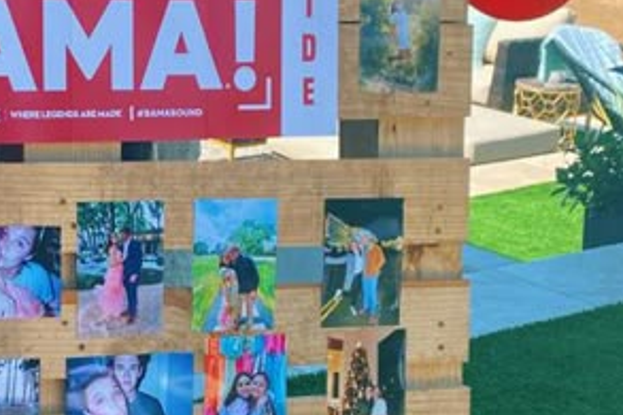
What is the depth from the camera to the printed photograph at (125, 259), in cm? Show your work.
Opposite edges: (119, 201), (119, 335)
Real size parallel to the image plane ≈ 17.0 cm
Size in the image = 335 - 201 = 134 px
Focal length ≈ 1580 px
Distance = focal length × real size / size in the image = 1580 × 17.0 / 134 = 200.4 cm
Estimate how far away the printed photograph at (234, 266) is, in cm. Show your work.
Opposite edges: (234, 198), (234, 333)
Real size parallel to the image plane ≈ 17.4 cm
Size in the image = 333 - 198 = 135 px
Distance = focal length × real size / size in the image = 1580 × 17.4 / 135 = 203.6 cm
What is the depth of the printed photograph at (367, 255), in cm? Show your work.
Opposite edges: (364, 198), (360, 326)
Real size parallel to the image plane ≈ 16.9 cm
Size in the image = √((364 - 360)² + (326 - 198)²) = 128 px
Distance = focal length × real size / size in the image = 1580 × 16.9 / 128 = 208.6 cm
